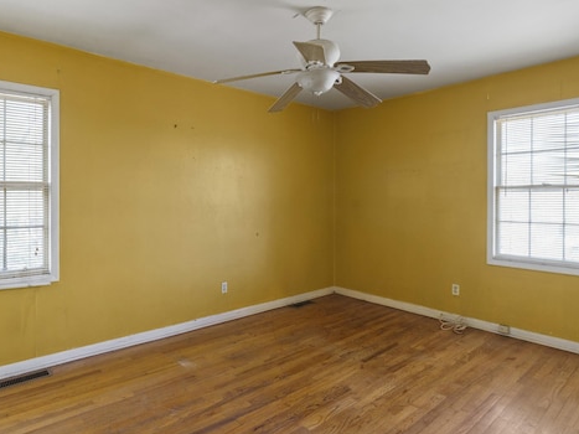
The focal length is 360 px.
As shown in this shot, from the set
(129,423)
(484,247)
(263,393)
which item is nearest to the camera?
(129,423)

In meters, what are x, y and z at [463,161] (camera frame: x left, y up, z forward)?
(-1.91, 0.62, 4.19)

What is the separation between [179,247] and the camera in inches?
148

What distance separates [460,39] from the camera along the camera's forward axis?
9.79 feet

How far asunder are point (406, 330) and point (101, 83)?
12.7 ft

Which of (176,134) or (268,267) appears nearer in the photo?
(176,134)

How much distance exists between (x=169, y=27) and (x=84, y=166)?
140cm

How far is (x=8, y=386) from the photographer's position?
258 cm

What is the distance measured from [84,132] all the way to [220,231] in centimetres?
171

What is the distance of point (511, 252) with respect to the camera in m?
3.93

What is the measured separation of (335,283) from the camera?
5.52 m

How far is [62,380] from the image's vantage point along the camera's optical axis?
8.93 ft

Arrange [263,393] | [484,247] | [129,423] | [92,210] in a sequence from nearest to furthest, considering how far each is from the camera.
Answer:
[129,423], [263,393], [92,210], [484,247]

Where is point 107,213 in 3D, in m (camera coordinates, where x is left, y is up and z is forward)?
(1.68, 0.03, 3.23)

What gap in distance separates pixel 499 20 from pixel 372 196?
2633mm

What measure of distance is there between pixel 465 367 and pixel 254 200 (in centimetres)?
270

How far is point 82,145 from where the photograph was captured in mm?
3054

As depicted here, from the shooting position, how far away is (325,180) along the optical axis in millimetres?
5345

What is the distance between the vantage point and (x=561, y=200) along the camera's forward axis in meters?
3.60

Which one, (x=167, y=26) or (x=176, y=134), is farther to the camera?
(x=176, y=134)

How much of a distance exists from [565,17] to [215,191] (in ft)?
10.8

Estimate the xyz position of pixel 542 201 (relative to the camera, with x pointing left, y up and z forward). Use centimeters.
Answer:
(-244, 16, 372)

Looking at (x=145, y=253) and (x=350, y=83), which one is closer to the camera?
(x=350, y=83)
